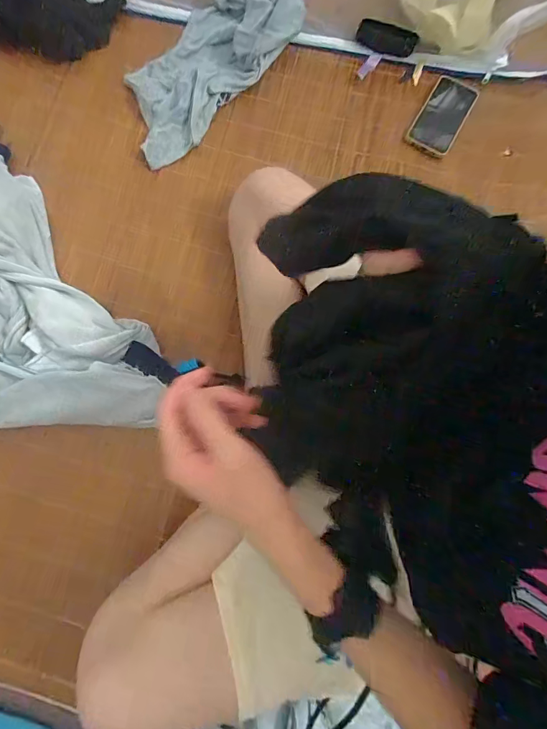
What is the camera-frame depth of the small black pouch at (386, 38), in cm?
69.3
